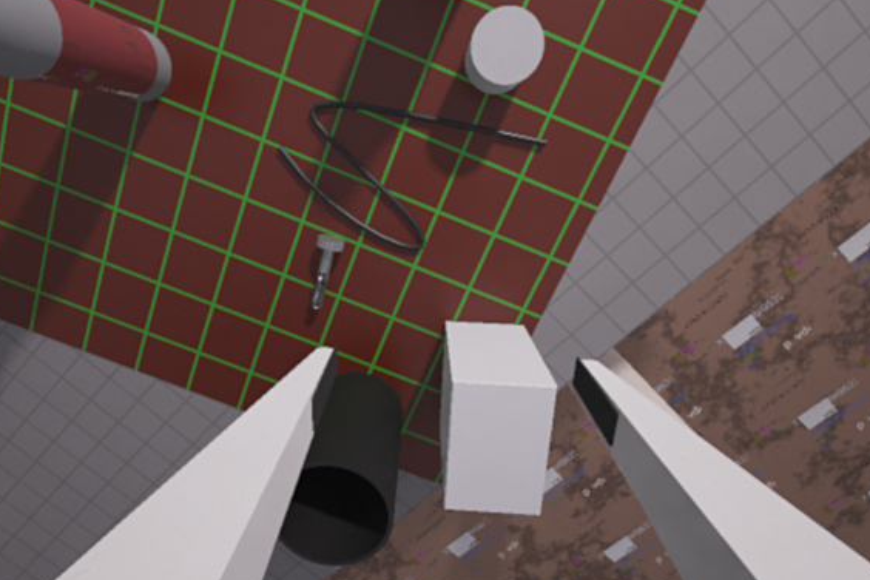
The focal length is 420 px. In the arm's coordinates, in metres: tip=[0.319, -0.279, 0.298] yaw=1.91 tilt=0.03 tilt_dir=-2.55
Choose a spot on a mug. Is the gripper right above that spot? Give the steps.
Mug: pixel (340, 497)
Going straight down, the gripper lands at: (437, 228)
Error right in the picture ~ -0.061 m
Error up in the picture ~ -0.189 m
Picture right, in the arm's axes = (cos(yaw), sin(yaw)) = (cos(1.91), sin(1.91)) = (-0.333, 0.943)
Picture up, in the arm's axes = (-sin(yaw), cos(yaw)) = (-0.943, -0.333)
Move = error right * picture right + error up * picture up = -0.061 * (-0.333, 0.943) + (-0.189) * (-0.943, -0.333) = (0.199, 0.005) m
Target = tip + move = (0.319, -0.279) + (0.199, 0.005) = (0.518, -0.274) m
Length of the move = sqrt(0.199**2 + 0.005**2) = 0.199 m
Lined up (within 0.02 m)? 0.199 >= 0.02, so no
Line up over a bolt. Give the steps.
Bolt: pixel (324, 266)
Going straight down, the gripper lands at: (437, 228)
Error right in the picture ~ -0.079 m
Error up in the picture ~ -0.028 m
Picture right, in the arm's axes = (cos(yaw), sin(yaw)) = (cos(1.91), sin(1.91)) = (-0.333, 0.943)
Picture up, in the arm's axes = (-sin(yaw), cos(yaw)) = (-0.943, -0.333)
Move = error right * picture right + error up * picture up = -0.079 * (-0.333, 0.943) + (-0.028) * (-0.943, -0.333) = (0.053, -0.065) m
Target = tip + move = (0.319, -0.279) + (0.053, -0.065) = (0.372, -0.344) m
Length of the move = sqrt(0.053**2 + (-0.065)**2) = 0.084 m
Lined up before the move (within 0.02 m)? 0.084 >= 0.02, so no
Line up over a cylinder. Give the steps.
Cylinder: pixel (503, 50)
Going straight down, the gripper lands at: (437, 228)
Error right in the picture ~ 0.032 m
Error up in the picture ~ 0.111 m
Picture right, in the arm's axes = (cos(yaw), sin(yaw)) = (cos(1.91), sin(1.91)) = (-0.333, 0.943)
Picture up, in the arm's axes = (-sin(yaw), cos(yaw)) = (-0.943, -0.333)
Move = error right * picture right + error up * picture up = 0.032 * (-0.333, 0.943) + 0.111 * (-0.943, -0.333) = (-0.115, -0.007) m
Target = tip + move = (0.319, -0.279) + (-0.115, -0.007) = (0.204, -0.286) m
Length of the move = sqrt((-0.115)**2 + (-0.007)**2) = 0.115 m
Lined up before the move (within 0.02 m)? 0.115 >= 0.02, so no
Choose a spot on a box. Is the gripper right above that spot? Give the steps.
Box: pixel (494, 418)
Going straight down, the gripper lands at: (437, 228)
Error right in the picture ~ 0.036 m
Error up in the picture ~ -0.094 m
Picture right, in the arm's axes = (cos(yaw), sin(yaw)) = (cos(1.91), sin(1.91)) = (-0.333, 0.943)
Picture up, in the arm's axes = (-sin(yaw), cos(yaw)) = (-0.943, -0.333)
Move = error right * picture right + error up * picture up = 0.036 * (-0.333, 0.943) + (-0.094) * (-0.943, -0.333) = (0.077, 0.065) m
Target = tip + move = (0.319, -0.279) + (0.077, 0.065) = (0.396, -0.214) m
Length of the move = sqrt(0.077**2 + 0.065**2) = 0.101 m
Lined up (within 0.02 m)? 0.101 >= 0.02, so no
